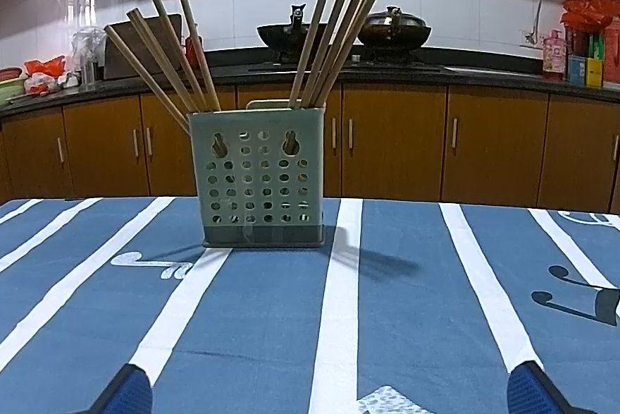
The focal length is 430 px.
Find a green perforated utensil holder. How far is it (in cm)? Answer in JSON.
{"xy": [260, 159], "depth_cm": 40.8}
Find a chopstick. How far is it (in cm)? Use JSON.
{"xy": [142, 28], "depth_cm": 32.3}
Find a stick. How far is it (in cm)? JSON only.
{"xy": [295, 89], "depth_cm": 37.1}
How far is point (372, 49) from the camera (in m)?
1.637
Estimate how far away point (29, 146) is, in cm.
151.4
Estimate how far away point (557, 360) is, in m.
0.276
